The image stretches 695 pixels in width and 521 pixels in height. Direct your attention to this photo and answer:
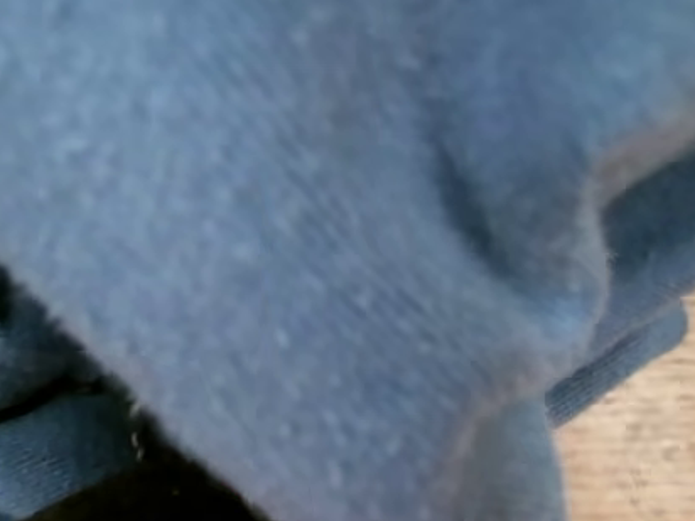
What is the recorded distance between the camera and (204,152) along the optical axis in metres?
0.06

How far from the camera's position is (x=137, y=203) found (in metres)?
0.06

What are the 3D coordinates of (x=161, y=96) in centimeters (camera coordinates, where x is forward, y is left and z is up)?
(5.6, 1.9, 1.7)

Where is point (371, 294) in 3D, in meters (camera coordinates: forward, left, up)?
(0.062, -0.003, -0.004)

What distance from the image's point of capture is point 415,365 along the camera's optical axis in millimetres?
63

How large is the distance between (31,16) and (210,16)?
0.061ft

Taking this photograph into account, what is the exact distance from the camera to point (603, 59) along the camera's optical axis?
0.217 ft

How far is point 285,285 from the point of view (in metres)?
0.06

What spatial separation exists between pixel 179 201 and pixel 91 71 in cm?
1.6

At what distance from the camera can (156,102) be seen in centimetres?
5.6

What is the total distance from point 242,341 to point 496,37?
45 mm

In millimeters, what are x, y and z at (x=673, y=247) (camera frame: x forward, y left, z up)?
(93, -51, 2)

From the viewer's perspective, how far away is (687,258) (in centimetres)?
9.4

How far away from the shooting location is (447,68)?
66mm

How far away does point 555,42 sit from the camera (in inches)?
2.61

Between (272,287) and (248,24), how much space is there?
27 millimetres
